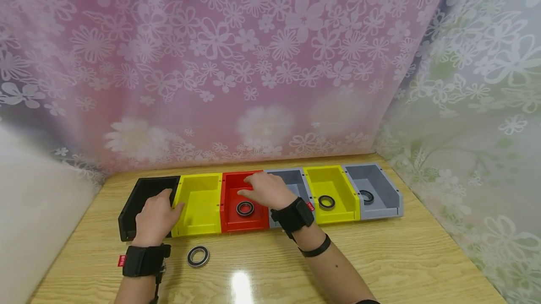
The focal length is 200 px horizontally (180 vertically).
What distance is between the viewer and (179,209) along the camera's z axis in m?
0.482

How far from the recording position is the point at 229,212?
0.591 m

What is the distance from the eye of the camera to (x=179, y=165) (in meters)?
0.714

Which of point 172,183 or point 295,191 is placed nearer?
point 172,183

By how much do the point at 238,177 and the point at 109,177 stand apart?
0.465m

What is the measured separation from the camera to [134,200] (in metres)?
0.534

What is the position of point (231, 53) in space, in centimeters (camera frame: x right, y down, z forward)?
(-7.9, -24.5, 45.7)

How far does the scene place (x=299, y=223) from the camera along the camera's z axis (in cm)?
38.1

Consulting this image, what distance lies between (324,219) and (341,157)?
1.114ft

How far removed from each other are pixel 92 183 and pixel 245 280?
554 mm

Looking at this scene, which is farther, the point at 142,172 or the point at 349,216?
the point at 142,172

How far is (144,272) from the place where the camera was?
358 millimetres

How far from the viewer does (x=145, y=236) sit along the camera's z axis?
38.4cm

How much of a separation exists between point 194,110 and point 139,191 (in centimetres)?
28.9

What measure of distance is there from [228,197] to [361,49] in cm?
55.2

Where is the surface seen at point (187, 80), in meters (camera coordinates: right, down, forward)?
(-0.194, -0.195, 0.498)

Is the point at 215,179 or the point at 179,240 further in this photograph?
the point at 215,179

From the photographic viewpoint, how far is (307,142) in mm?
678

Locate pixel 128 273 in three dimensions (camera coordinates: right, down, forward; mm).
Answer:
(-241, 234, 353)

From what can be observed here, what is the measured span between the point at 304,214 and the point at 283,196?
0.054 meters

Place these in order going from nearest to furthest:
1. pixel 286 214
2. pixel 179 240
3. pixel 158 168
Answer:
pixel 286 214
pixel 179 240
pixel 158 168

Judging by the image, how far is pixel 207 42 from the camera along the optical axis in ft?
1.456

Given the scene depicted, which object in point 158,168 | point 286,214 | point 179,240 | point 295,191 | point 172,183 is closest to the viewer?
point 286,214
